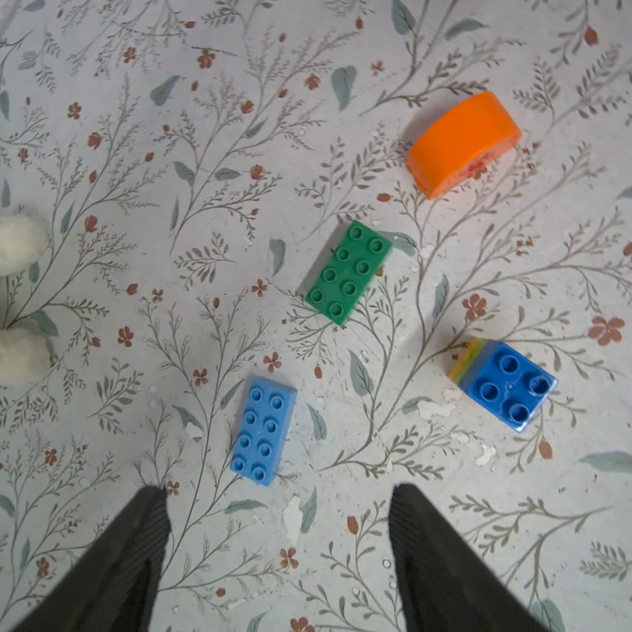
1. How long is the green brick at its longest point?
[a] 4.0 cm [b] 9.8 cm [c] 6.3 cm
[c] 6.3 cm
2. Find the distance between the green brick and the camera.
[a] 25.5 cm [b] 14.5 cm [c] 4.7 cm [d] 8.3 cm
[a] 25.5 cm
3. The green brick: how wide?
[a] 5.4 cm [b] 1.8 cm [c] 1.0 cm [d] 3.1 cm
[d] 3.1 cm
